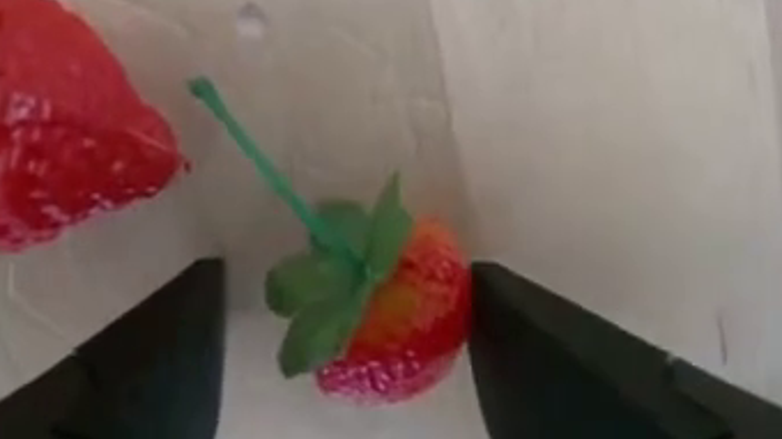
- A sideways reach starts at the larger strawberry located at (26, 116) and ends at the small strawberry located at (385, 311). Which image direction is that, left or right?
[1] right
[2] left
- [1] right
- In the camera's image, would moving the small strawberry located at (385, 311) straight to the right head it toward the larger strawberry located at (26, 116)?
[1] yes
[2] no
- [2] no
